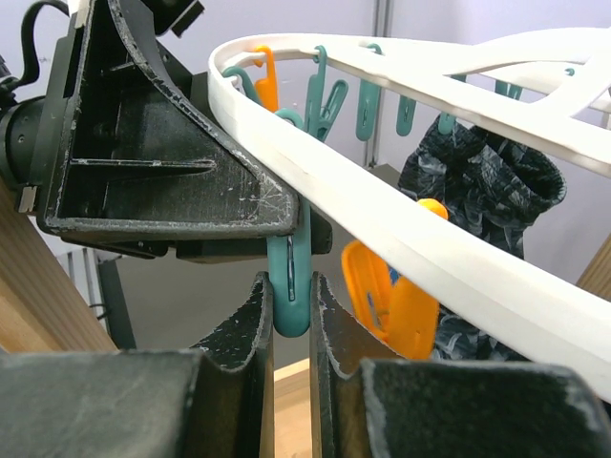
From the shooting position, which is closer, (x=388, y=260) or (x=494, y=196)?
(x=388, y=260)

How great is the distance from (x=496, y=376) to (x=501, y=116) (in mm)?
168

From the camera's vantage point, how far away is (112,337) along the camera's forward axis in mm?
631

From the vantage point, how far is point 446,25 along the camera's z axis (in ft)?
2.314

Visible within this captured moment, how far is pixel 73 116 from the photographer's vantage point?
12.9 centimetres

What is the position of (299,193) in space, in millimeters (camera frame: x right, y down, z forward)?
(-2, -13, 122)

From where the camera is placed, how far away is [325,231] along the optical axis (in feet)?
0.493

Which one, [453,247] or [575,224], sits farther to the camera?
[575,224]

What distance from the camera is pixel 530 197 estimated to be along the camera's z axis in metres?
0.368

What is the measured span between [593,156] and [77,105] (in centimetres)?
19.6

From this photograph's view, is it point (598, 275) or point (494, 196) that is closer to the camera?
point (494, 196)

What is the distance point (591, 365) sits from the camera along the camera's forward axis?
0.077 metres

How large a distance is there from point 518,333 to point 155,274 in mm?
742

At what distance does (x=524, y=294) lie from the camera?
0.275ft

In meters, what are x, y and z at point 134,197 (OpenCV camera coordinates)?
(-0.061, -0.012, 0.133)

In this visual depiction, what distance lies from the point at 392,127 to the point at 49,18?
720 millimetres

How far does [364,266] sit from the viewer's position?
13.3 cm

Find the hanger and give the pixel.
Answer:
(401, 215)

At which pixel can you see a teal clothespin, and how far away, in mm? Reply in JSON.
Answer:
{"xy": [291, 250], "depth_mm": 130}
